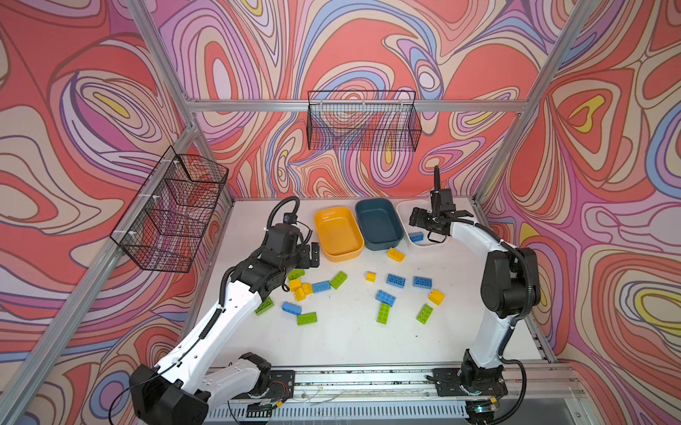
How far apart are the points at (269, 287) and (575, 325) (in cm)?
86.9
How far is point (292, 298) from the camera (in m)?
0.918
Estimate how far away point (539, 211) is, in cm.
89.0
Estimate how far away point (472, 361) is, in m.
0.663
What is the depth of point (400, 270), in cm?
99.6
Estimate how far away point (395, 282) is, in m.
0.950
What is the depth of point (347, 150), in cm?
111.3
